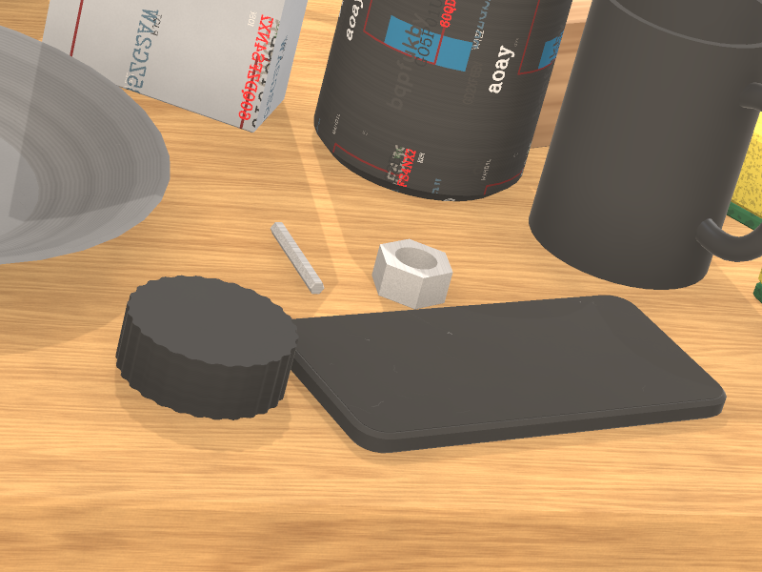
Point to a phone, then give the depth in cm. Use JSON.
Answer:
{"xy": [498, 372], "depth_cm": 99.3}

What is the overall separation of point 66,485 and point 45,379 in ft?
0.204

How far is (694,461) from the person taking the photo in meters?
0.987

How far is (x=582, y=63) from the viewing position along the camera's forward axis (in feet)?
3.548

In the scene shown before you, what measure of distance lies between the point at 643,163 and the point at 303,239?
13.3 centimetres

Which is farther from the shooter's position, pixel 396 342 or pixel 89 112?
pixel 89 112

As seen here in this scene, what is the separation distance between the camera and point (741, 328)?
1.086 m

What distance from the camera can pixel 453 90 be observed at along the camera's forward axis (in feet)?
3.582

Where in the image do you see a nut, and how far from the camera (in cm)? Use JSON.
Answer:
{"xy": [411, 274], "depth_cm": 103.2}

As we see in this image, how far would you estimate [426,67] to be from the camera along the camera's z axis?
1088 millimetres

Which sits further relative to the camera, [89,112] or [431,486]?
[89,112]

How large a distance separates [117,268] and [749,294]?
26.2 centimetres

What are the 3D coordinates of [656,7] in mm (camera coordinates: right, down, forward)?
(110, -111, 1116)

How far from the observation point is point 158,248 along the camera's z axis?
3.387ft

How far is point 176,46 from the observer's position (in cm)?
113.0

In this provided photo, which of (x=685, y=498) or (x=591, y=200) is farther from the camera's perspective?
(x=591, y=200)

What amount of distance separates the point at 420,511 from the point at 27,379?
0.451ft

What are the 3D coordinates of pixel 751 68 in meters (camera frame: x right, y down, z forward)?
(0.140, -0.082, 1.060)

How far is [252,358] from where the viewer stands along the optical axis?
935mm
